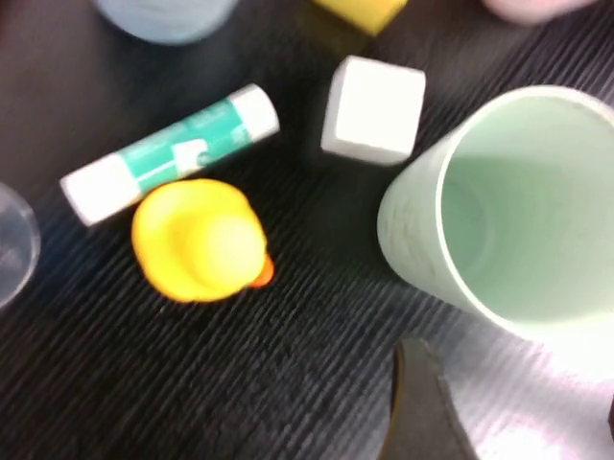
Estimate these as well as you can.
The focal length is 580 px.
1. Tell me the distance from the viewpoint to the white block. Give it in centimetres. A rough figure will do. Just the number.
23
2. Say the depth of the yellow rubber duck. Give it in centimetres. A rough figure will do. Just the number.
20
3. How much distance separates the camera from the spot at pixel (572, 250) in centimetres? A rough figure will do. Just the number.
21
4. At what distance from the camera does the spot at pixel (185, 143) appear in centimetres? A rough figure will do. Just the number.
23
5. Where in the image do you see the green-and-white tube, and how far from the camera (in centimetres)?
(174, 154), 23 cm
